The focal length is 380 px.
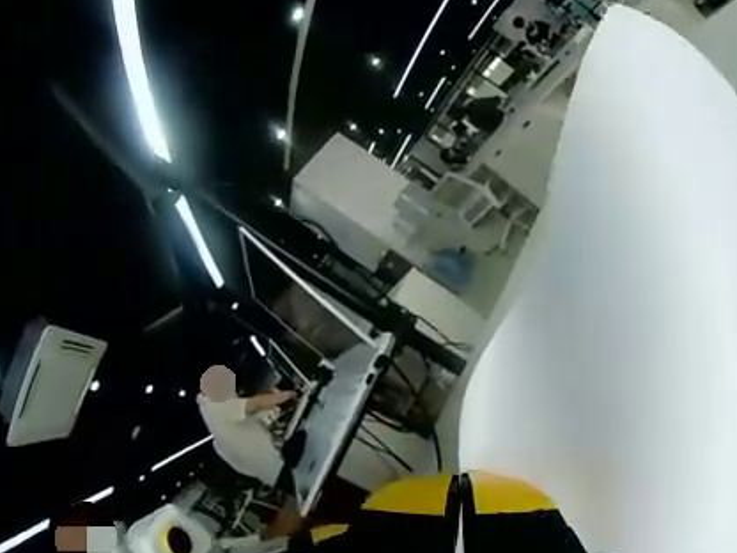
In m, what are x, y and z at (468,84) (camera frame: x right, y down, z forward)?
(1.212, -2.642, 4.485)

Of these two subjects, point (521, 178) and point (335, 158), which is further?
point (335, 158)

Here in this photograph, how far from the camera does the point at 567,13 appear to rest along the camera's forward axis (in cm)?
356.1

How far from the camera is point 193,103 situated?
9.150ft

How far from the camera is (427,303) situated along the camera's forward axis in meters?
1.923

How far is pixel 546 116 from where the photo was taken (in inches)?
83.15

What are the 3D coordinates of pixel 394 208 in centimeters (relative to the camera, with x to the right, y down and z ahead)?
(29.1, -81.8, 444.5)

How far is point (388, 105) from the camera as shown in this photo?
4877 mm

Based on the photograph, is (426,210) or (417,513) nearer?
(417,513)

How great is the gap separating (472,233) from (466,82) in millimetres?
2462

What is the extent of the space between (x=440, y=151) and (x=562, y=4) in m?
2.760

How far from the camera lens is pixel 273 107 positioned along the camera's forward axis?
3591 millimetres

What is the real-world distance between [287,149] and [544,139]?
3.056 m

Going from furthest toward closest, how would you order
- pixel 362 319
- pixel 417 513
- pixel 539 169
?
pixel 539 169 > pixel 362 319 > pixel 417 513

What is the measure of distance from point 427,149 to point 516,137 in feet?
8.316

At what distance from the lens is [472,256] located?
388.6 cm

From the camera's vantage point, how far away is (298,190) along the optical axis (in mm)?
4669

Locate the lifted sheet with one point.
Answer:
(651, 325)
